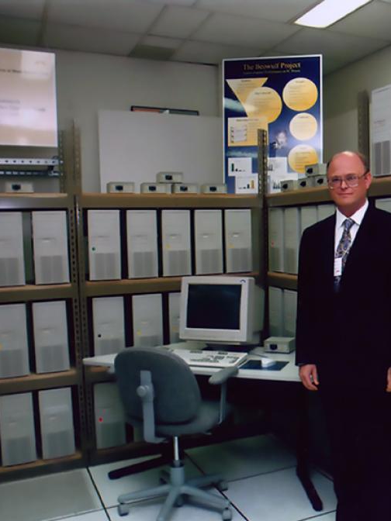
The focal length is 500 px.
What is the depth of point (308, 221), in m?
2.693
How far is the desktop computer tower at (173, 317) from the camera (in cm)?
294.9
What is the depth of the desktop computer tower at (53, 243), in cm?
268.6
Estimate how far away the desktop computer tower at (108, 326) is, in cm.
281.2
